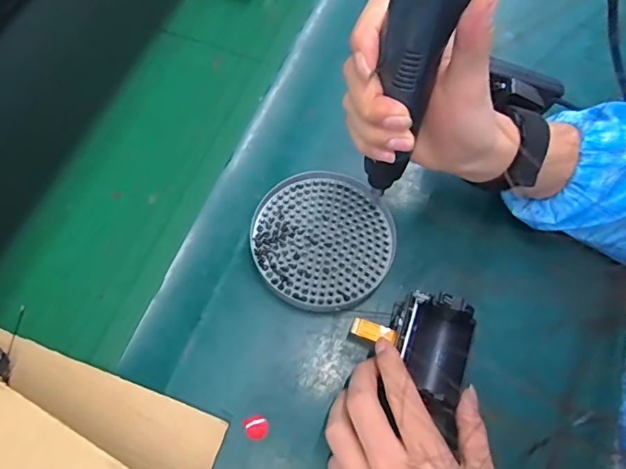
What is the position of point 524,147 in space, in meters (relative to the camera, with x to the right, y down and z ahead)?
(0.143, -0.059, 0.332)

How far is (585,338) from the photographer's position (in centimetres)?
39.2

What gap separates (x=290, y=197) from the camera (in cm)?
40.9

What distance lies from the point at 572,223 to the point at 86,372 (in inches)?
15.16

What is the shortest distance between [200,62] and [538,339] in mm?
397

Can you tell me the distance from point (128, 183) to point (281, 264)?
0.166 meters

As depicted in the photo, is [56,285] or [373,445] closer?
[373,445]

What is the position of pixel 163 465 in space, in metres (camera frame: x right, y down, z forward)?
(-0.100, 0.155, 0.325)

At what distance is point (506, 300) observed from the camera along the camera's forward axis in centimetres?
39.6

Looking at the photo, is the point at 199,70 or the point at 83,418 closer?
the point at 83,418

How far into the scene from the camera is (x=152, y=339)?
0.362m

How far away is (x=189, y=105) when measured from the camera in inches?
18.27

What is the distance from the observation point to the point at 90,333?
37.8 cm

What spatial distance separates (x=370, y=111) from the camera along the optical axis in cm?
29.3

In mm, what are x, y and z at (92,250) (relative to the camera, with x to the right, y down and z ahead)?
(-189, 14, 416)

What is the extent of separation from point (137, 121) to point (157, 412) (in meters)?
0.262

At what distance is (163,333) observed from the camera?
1.199 ft

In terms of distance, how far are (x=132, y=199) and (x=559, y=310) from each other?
374 millimetres

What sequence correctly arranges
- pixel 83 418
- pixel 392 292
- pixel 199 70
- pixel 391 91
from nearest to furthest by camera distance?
pixel 391 91
pixel 83 418
pixel 392 292
pixel 199 70

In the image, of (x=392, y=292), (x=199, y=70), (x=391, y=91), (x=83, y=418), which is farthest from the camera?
(x=199, y=70)

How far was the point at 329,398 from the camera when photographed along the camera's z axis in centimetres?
36.1

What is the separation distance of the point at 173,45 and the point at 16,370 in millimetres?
330

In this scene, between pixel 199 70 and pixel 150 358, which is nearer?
pixel 150 358
